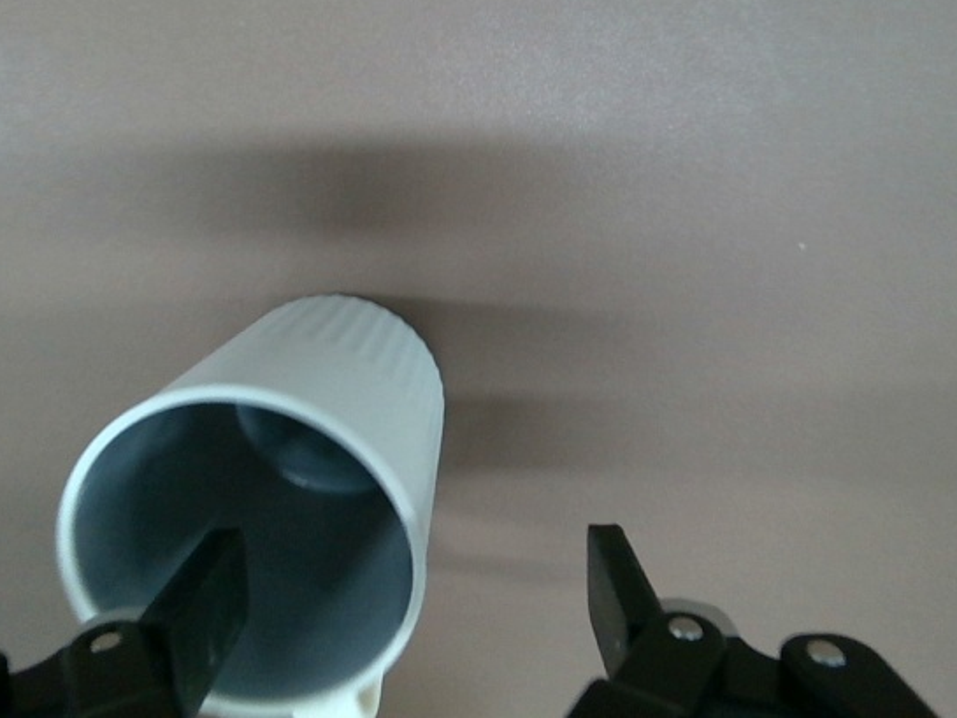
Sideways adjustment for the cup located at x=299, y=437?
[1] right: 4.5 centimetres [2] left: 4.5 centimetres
[2]
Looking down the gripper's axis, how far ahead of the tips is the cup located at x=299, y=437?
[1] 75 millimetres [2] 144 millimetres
[1]
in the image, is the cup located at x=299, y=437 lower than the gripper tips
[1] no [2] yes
[1]
